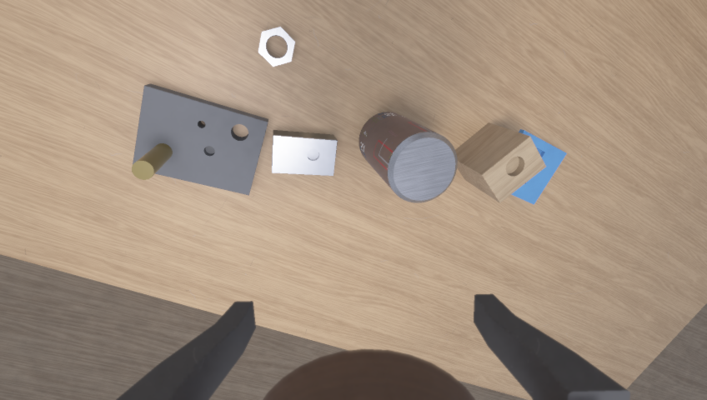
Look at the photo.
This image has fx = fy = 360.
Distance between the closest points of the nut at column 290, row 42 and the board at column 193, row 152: 0.054 metres
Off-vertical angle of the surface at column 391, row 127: 0°
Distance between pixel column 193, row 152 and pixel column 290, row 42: 0.148 metres
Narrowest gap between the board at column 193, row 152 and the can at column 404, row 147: 0.103 metres
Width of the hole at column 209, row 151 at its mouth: 0.011 metres
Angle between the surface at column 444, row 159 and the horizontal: 0°
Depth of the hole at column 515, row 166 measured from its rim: 0.009 metres
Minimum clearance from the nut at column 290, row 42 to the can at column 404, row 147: 0.104 metres
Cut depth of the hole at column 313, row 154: 0.005 metres
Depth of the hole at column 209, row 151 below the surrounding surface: 0.009 metres
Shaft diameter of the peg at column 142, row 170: 0.017 metres
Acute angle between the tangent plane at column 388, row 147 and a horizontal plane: 90°
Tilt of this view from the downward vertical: 25°
